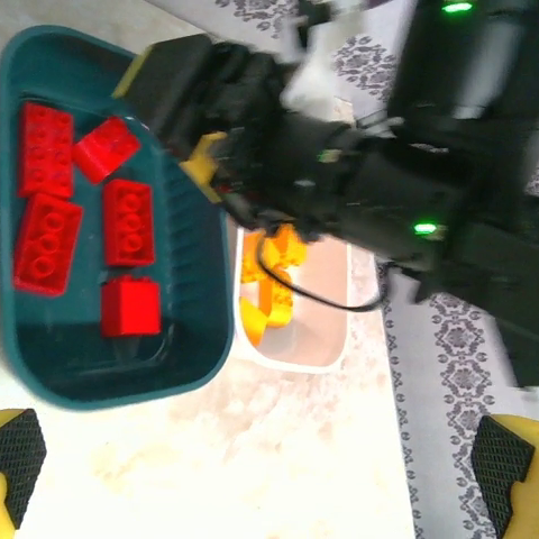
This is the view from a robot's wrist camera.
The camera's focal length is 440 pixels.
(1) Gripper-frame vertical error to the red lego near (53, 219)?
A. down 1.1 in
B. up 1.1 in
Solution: A.
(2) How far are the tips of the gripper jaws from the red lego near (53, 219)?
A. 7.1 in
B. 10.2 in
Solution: B.
